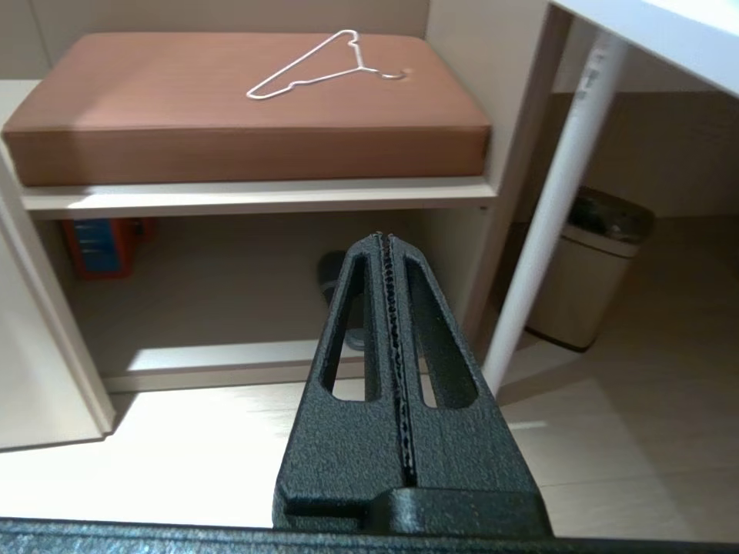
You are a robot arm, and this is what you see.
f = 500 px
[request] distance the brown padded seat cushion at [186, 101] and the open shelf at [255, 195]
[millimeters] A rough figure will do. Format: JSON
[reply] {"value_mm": 174}
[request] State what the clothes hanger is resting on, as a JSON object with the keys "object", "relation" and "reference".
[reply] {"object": "white hanger", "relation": "on", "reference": "brown cushion"}
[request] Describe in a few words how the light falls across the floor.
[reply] Bright at the lower left, shadowed at the right
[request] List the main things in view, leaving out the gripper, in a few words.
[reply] Hanger, cushion, shelf, trash bin, table leg, red and blue object, dark slipper-like item
